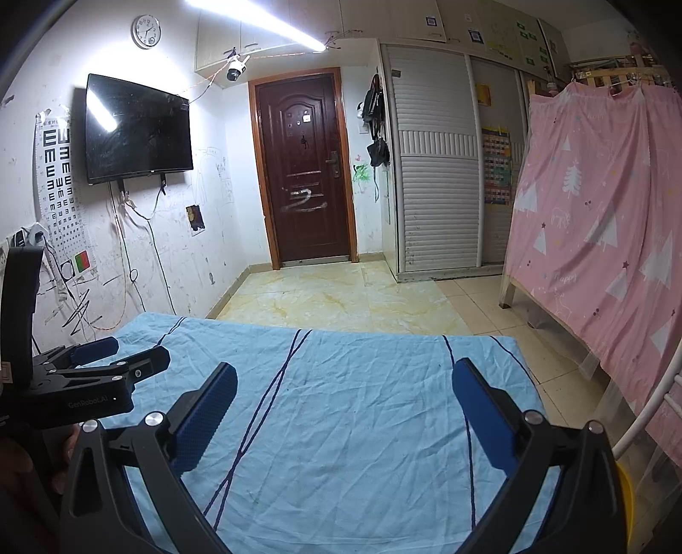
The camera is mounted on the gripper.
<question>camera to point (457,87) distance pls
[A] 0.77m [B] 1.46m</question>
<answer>[B] 1.46m</answer>
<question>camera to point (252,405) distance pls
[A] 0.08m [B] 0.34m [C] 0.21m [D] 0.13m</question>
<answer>[C] 0.21m</answer>
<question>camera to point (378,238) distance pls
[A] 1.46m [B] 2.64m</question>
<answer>[B] 2.64m</answer>
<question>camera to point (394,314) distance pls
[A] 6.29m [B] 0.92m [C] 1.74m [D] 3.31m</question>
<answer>[C] 1.74m</answer>
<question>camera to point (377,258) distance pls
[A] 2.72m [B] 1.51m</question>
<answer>[A] 2.72m</answer>
